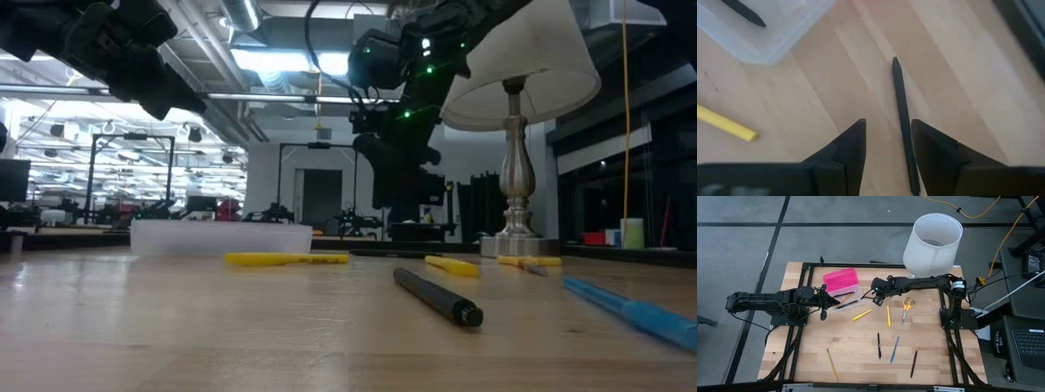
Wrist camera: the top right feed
[INFO] gripper line to the supply box at pixel x=768, y=33, vertical (wrist cam) (cm; positive means up): 5.4
[INFO] the black pen at pixel x=903, y=120 left-right offset relative to the gripper (cm; use signs: + is left): -2.3
[INFO] forward TCP travel left to the black pen at pixel x=903, y=120 (cm): 6.4
[INFO] hand lateral shift for the supply box at pixel x=768, y=33 (cm; count left as positive): 10.9
